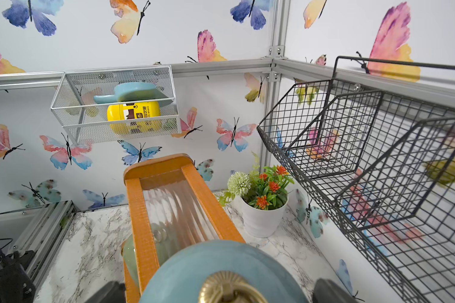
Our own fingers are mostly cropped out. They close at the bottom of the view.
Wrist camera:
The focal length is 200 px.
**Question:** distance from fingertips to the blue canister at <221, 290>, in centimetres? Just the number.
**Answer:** 2.6

